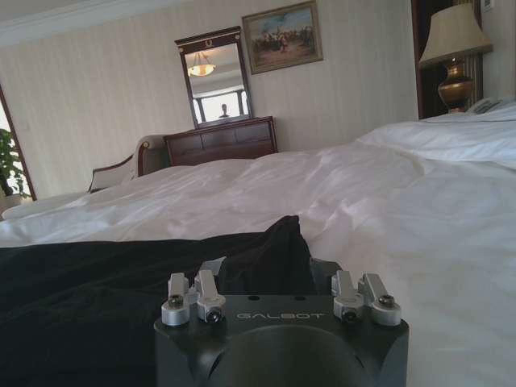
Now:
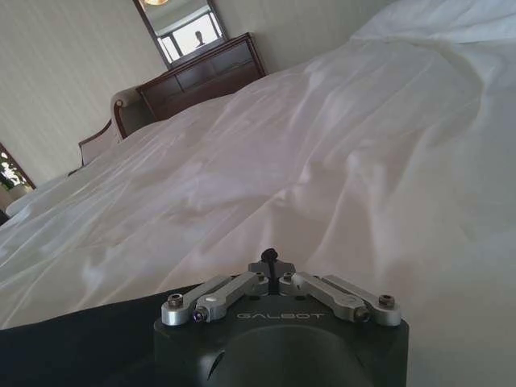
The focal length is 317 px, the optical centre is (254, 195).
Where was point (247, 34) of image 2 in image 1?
[271, 117]
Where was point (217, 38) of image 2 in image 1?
[241, 114]
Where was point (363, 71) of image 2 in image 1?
[359, 161]
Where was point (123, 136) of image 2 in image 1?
[139, 173]
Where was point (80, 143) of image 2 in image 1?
[94, 170]
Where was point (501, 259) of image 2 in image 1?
[399, 230]
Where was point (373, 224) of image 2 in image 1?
[350, 222]
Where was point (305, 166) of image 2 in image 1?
[314, 201]
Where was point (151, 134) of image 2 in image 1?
[182, 172]
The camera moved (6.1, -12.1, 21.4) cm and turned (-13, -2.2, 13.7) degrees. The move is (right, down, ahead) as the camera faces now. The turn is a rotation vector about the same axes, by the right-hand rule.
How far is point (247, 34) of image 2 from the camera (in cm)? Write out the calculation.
In image 1: (271, 117)
Lens distortion: small
Corrected for the turn = (271, 117) rotated by (13, 2.2, -13.7) degrees = (255, 32)
Parallax in x = 255 - 247 = 8 px, too small to triangulate
Depth by eye ~ 268.0 cm
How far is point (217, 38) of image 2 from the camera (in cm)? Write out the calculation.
In image 1: (241, 114)
Lens distortion: small
Corrected for the turn = (241, 114) rotated by (13, 2.2, -13.7) degrees = (223, 37)
Parallax in x = 223 - 217 = 6 px, too small to triangulate
Depth by eye ~ 310.5 cm
